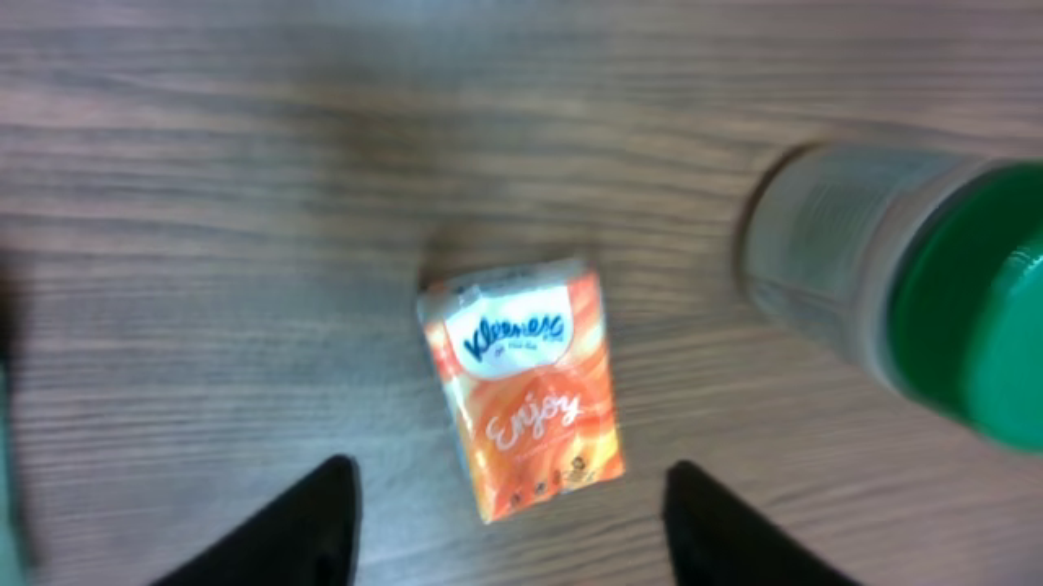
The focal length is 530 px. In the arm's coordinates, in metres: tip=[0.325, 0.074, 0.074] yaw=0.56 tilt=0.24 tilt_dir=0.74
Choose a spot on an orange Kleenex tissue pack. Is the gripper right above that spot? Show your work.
Orange Kleenex tissue pack: at (527, 386)
Spot straight below the gripper: (470, 343)
Error right in the picture ≈ 0.016 m
Error up in the picture ≈ -0.016 m
Picture right, in the arm's axes = (cos(yaw), sin(yaw)) = (cos(0.56), sin(0.56)) = (0.847, 0.531)
Picture up, in the arm's axes = (-sin(yaw), cos(yaw)) = (-0.531, 0.847)
Move = error right * picture right + error up * picture up = 0.016 * (0.847, 0.531) + (-0.016) * (-0.531, 0.847) = (0.022, -0.005) m
Target = tip + move = (0.325, 0.074) + (0.022, -0.005) = (0.347, 0.069) m
Distance to move = sqrt(0.022^2 + (-0.005)^2) = 0.023 m
Lined up (within 0.02 m)? 0.023 >= 0.02, so no
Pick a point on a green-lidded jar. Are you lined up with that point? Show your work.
Green-lidded jar: at (915, 293)
Spot straight below the gripper: (470, 343)
Error right in the picture ≈ 0.099 m
Error up in the picture ≈ 0.022 m
Picture right, in the arm's axes = (cos(yaw), sin(yaw)) = (cos(0.56), sin(0.56)) = (0.847, 0.531)
Picture up, in the arm's axes = (-sin(yaw), cos(yaw)) = (-0.531, 0.847)
Move = error right * picture right + error up * picture up = 0.099 * (0.847, 0.531) + 0.022 * (-0.531, 0.847) = (0.072, 0.071) m
Target = tip + move = (0.325, 0.074) + (0.072, 0.071) = (0.397, 0.145) m
Distance to move = sqrt(0.072^2 + 0.071^2) = 0.101 m
Lined up (within 0.02 m)? 0.101 >= 0.02, so no
